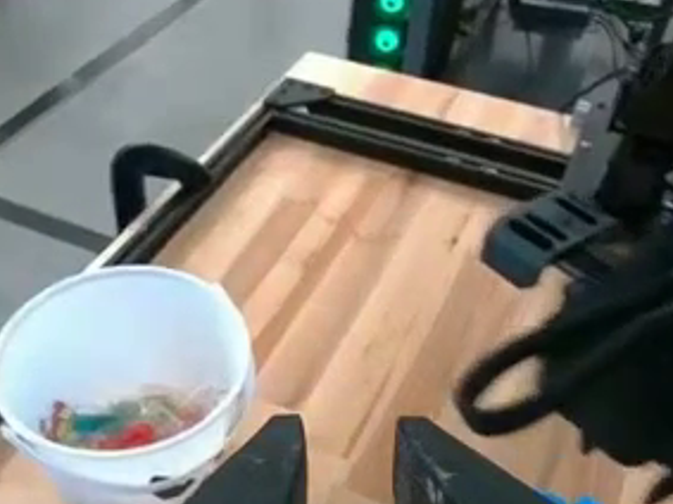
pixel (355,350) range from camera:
602 mm
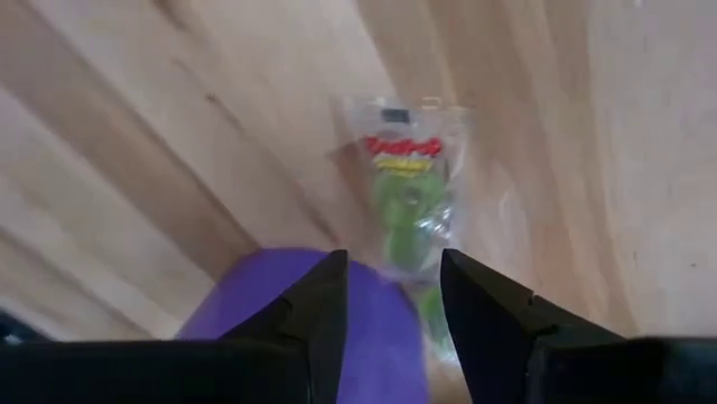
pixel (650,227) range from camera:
129 mm
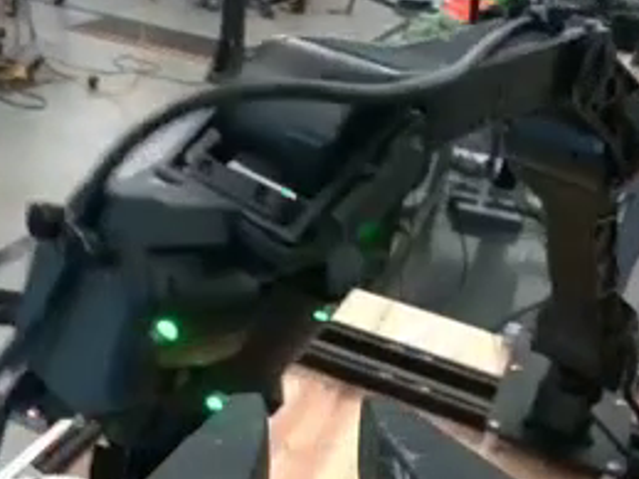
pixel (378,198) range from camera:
295 mm
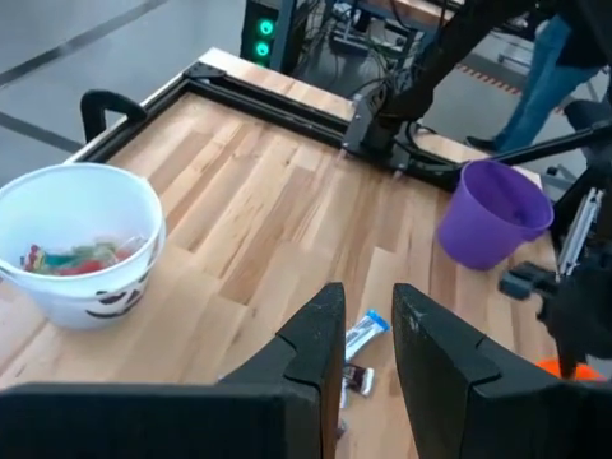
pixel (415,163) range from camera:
746 mm
